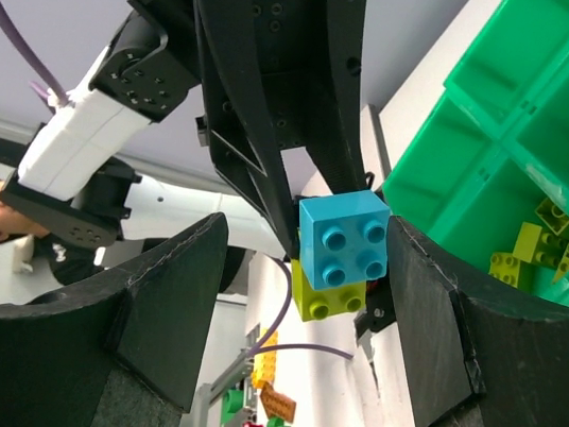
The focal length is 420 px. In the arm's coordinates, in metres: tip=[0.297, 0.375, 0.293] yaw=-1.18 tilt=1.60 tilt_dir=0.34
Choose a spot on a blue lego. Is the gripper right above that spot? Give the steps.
Blue lego: at (343, 239)
Going straight down, the gripper lands at: (337, 232)
Error right in the picture: about -0.003 m
Error up in the picture: about -0.001 m
Picture right, in the arm's axes = (cos(yaw), sin(yaw)) = (cos(-1.18), sin(-1.18)) = (0.381, -0.925)
Picture up, in the arm's axes = (-sin(yaw), cos(yaw)) = (0.925, 0.381)
Move = error right * picture right + error up * picture up = -0.003 * (0.381, -0.925) + (-0.001) * (0.925, 0.381) = (-0.002, 0.002) m
New position = tip + move = (0.297, 0.375) + (-0.002, 0.002) = (0.295, 0.377) m
Distance to move = sqrt((-0.002)^2 + 0.002^2) = 0.003 m
Lined up (within 0.02 m)? 0.003 < 0.02, so yes
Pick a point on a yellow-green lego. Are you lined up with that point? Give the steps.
Yellow-green lego: at (333, 301)
Going straight down, the gripper lands at: (337, 232)
Error right in the picture: about -0.045 m
Error up in the picture: about -0.003 m
Picture right, in the arm's axes = (cos(yaw), sin(yaw)) = (cos(-1.18), sin(-1.18)) = (0.381, -0.925)
Picture up, in the arm's axes = (-sin(yaw), cos(yaw)) = (0.925, 0.381)
Move = error right * picture right + error up * picture up = -0.045 * (0.381, -0.925) + (-0.003) * (0.925, 0.381) = (-0.020, 0.040) m
New position = tip + move = (0.297, 0.375) + (-0.020, 0.040) = (0.277, 0.415) m
Distance to move = sqrt((-0.020)^2 + 0.040^2) = 0.045 m
Lined up (within 0.02 m)? 0.045 >= 0.02, so no
